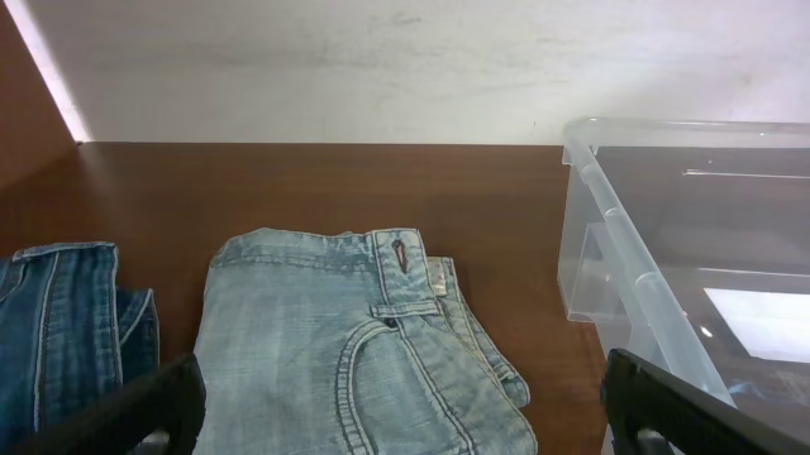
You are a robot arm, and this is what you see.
how much left or right till im lined up with the container at 685,271
Give it in inches.
right: 9.8
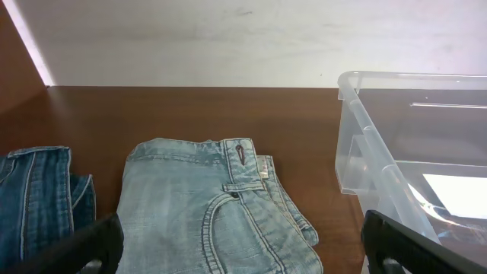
how much left or right till im lined up with the container at 412,159
Give it in inches.
right: 9.8
